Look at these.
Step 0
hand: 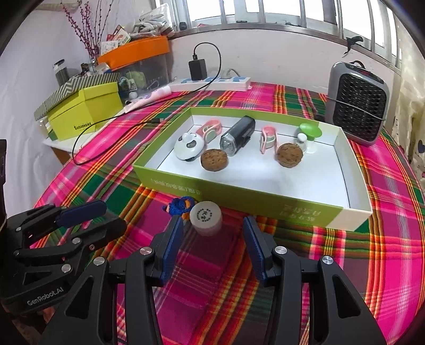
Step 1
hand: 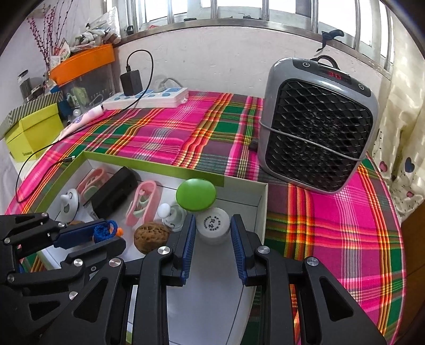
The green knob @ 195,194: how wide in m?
0.033 metres.
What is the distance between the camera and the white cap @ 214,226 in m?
0.119 metres.
